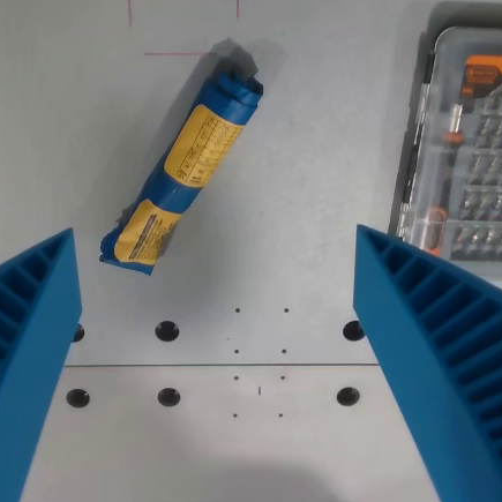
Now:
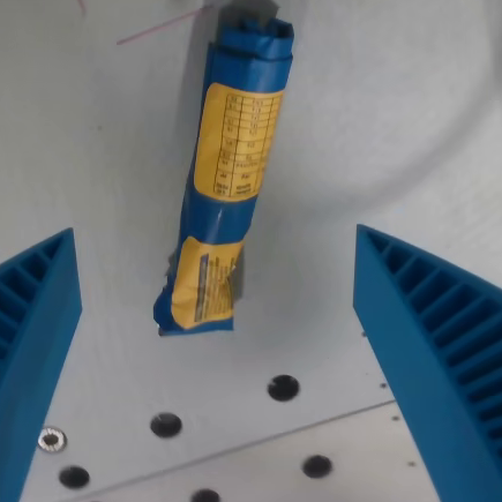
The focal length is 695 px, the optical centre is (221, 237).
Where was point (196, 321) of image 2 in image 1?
[130, 259]
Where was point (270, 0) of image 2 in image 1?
[254, 64]
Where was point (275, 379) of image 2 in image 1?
[163, 323]
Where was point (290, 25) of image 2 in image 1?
[261, 86]
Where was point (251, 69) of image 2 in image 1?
[229, 105]
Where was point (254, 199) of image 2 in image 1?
[200, 189]
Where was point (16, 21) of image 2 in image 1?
[82, 12]
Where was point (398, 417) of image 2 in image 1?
[238, 377]
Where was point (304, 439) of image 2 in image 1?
[168, 373]
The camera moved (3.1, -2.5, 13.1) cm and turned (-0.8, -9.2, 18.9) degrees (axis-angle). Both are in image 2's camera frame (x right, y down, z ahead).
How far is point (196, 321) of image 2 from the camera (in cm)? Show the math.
Match in image 1: (130, 259)
Lens distortion: small
Corrected for the turn = (130, 259) rotated by (0.8, 9.2, -18.9) degrees = (250, 259)
Shift in y = 259 - 321 = -62 px
Pixels from centre = 259 - 237 = 22 px
Depth = (focal length * move down - pixels from centre * move ahead) / shift = (695 * (-2.5) - 22 * 13.1) / (-62) = (-1737.5 - 288.2) / (-62) = -2025.7 / (-62) = 32.7 cm
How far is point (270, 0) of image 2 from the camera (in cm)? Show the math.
Match in image 1: (254, 64)
Lens distortion: small
Corrected for the turn = (254, 64) rotated by (0.8, 9.2, -18.9) degrees = (305, 31)
Shift in x = 305 - 270 = 35 px
Pixels from centre = 305 - 221 = 84 px
Depth = (focal length * move right - pixels from centre * move ahead) / shift = (695 * 3.1 - 84 * 13.1) / 35 = (2154.5 - 1100.4) / 35 = 1054.1 / 35 = 30.1 cm
